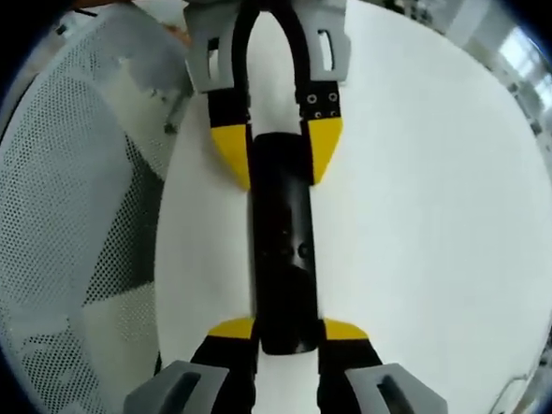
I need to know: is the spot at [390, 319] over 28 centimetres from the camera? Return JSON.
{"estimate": false}
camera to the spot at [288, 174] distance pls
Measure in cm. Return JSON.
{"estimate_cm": 13.0}
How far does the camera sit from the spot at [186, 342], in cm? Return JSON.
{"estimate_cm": 11.5}
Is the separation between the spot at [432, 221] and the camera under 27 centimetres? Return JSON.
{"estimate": true}
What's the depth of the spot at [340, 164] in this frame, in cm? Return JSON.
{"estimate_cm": 14.7}
